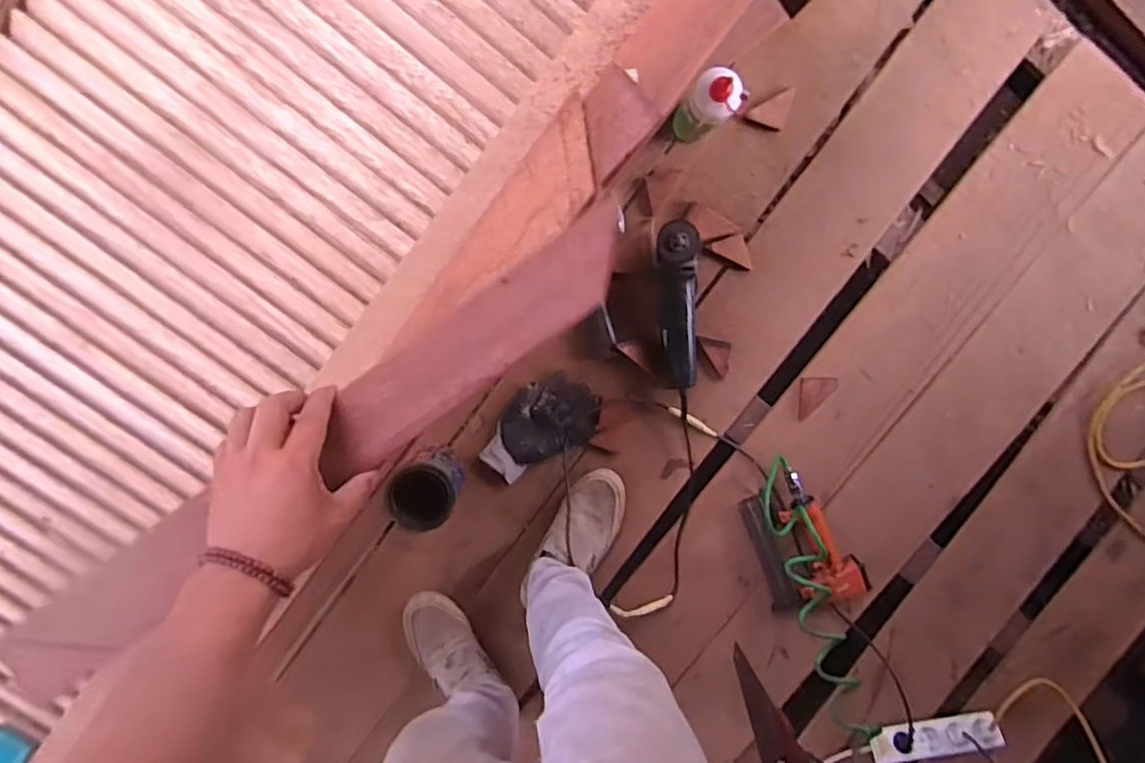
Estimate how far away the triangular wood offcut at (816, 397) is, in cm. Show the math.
Endpoints: (804, 377), (804, 420)
Actual span ~ 7.6 cm
Span in pixels = 420 - 377 = 43 px
Focal length ~ 640 px
Distance from the camera = focal length * actual span / span in pixels = 640 * 7.6 / 43 = 113.1 cm
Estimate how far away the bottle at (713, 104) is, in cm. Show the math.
Endpoints: (671, 129), (742, 79)
Actual span ~ 12.7 cm
Span in pixels = sqrt((742 - 671)**2 + (129 - 79)**2) = 87 px
Distance from the camera = focal length * actual span / span in pixels = 640 * 12.7 / 87 = 93.4 cm
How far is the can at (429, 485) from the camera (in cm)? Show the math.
Endpoints: (424, 452), (424, 532)
Actual span ~ 13.2 cm
Span in pixels = 532 - 452 = 80 px
Distance from the camera = focal length * actual span / span in pixels = 640 * 13.2 / 80 = 105.6 cm
